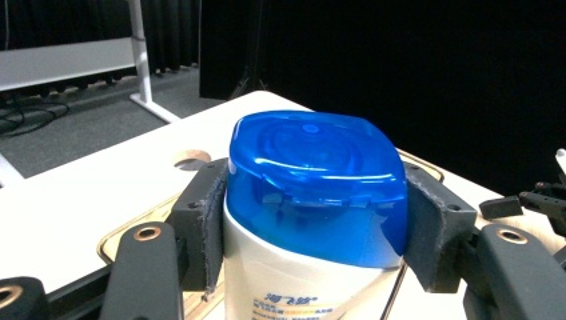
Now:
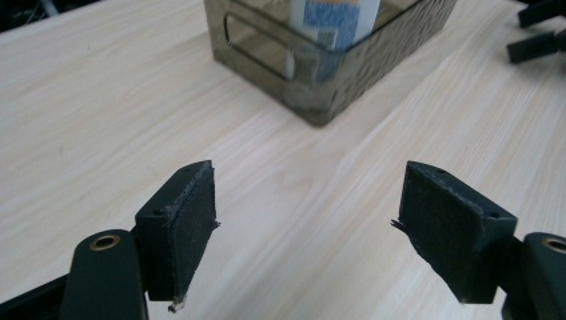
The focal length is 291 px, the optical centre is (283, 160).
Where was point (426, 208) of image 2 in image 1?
on the gripper
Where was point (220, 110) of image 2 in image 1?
out of view
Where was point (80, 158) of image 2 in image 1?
out of view
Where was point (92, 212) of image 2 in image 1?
out of view
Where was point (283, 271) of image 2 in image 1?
out of view
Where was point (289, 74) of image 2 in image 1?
out of view
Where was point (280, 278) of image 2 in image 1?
out of view
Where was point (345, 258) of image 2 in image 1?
out of view
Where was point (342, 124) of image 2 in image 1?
out of view
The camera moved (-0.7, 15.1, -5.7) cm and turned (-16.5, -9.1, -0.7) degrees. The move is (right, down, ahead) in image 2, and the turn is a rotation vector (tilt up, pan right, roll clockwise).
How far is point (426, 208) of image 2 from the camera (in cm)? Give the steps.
Match in image 1: it moves with the camera, so can't triangulate
Depth by eye ~ 8.5 cm
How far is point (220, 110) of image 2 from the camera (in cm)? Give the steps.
Match in image 1: out of view, so can't triangulate
Depth by eye ~ 26.2 cm
